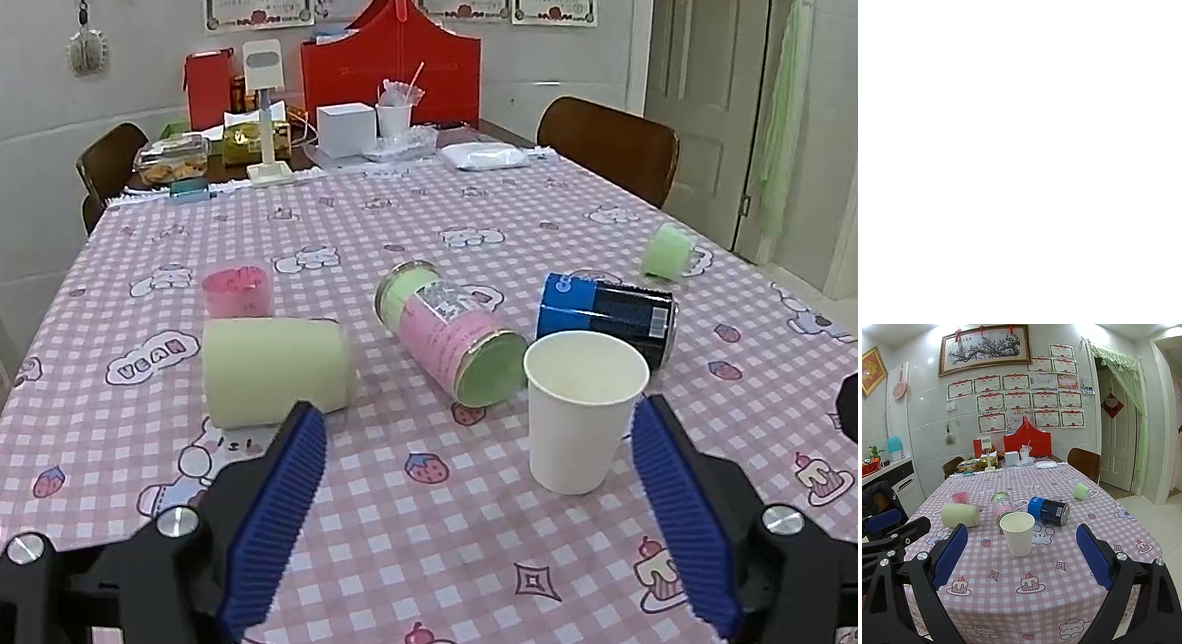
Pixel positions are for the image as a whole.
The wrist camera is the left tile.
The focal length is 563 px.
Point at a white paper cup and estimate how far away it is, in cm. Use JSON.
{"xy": [582, 412], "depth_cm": 29.6}
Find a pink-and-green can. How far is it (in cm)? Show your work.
Location: (449, 334)
Edge pixels: (423, 367), (480, 302)
Apparent size = sqrt((480 - 423)^2 + (367 - 302)^2) = 86 px
Actual size ≈ 6.5 cm
Distance = focal length * actual size / apparent size = 563 * 6.5 / 86 = 42.6 cm
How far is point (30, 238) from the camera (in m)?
1.176
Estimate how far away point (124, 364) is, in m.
0.429
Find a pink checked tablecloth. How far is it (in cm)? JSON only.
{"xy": [436, 568], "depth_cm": 28.5}
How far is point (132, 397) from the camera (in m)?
0.392
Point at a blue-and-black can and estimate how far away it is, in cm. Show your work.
Location: (609, 314)
Edge pixels: (539, 304), (673, 334)
Apparent size = sqrt((673 - 539)^2 + (334 - 304)^2) = 137 px
Actual size ≈ 11.1 cm
Distance = focal length * actual size / apparent size = 563 * 11.1 / 137 = 45.6 cm
